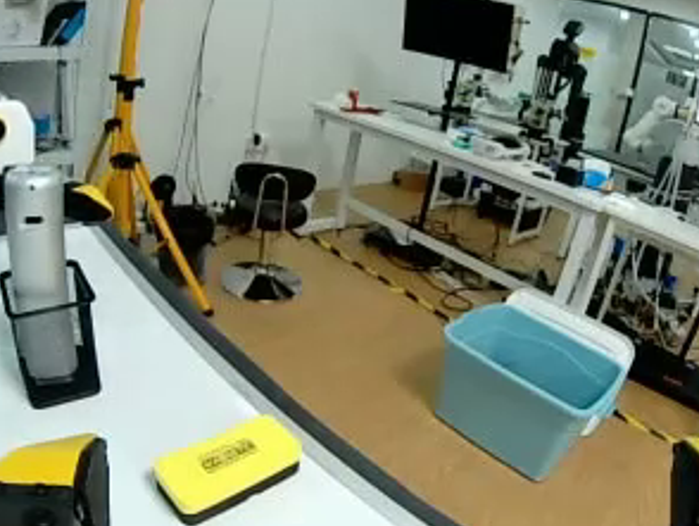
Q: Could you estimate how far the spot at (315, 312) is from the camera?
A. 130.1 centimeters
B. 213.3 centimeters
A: B
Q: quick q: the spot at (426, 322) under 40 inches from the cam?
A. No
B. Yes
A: A
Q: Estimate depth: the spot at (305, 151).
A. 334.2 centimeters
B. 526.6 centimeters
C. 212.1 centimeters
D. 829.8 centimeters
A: A
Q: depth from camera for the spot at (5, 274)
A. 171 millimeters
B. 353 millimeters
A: B
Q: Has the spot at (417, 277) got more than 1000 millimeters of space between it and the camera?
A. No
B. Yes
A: B
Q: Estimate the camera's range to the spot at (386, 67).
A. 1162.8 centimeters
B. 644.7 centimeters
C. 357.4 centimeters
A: C
